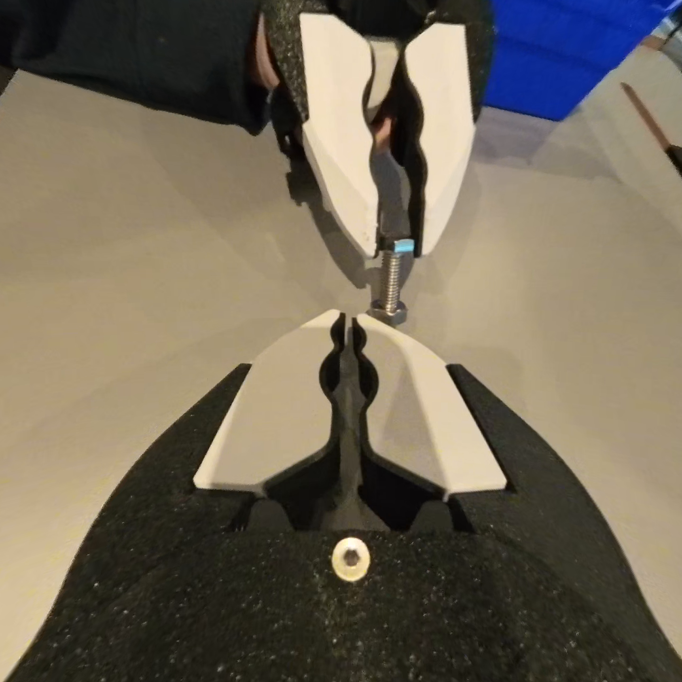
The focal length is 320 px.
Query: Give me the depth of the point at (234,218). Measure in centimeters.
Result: About 18.5 centimeters
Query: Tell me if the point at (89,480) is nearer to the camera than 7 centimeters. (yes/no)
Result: No
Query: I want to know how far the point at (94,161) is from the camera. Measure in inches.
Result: About 7.1 inches
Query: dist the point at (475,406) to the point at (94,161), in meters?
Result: About 0.228 meters
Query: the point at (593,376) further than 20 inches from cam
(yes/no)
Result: No
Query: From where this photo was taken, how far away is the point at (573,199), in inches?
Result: About 10.6 inches
